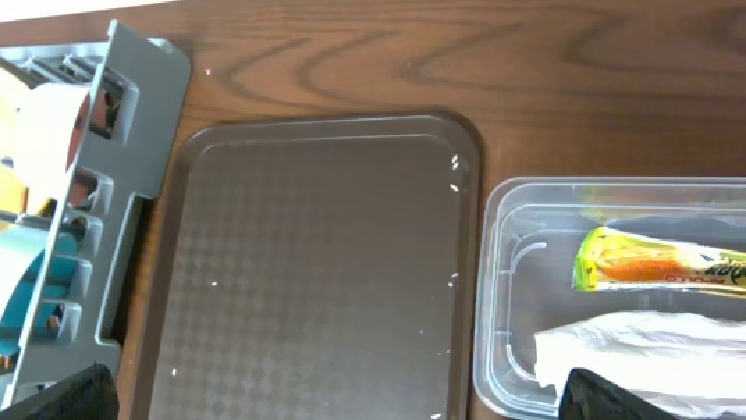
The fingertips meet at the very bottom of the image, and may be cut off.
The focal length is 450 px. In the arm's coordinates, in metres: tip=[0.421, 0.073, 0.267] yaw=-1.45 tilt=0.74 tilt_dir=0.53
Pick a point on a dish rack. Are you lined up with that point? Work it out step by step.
Dish rack: at (134, 68)
Going straight down, the gripper lands at: (454, 367)
Gap right in the image ≈ -0.272 m
Gap up in the image ≈ 0.267 m
Image right, in the arm's axes = (cos(yaw), sin(yaw)) = (cos(-1.45), sin(-1.45)) = (0.121, -0.993)
Image up, in the arm's axes = (-sin(yaw), cos(yaw)) = (0.993, 0.121)
Move = gap right * image right + gap up * image up = -0.272 * (0.121, -0.993) + 0.267 * (0.993, 0.121) = (0.232, 0.302) m
Target = tip + move = (0.421, 0.073) + (0.232, 0.302) = (0.653, 0.375) m
Distance to move = sqrt(0.232^2 + 0.302^2) = 0.381 m
Lined up (within 0.02 m)? 0.381 >= 0.02, so no
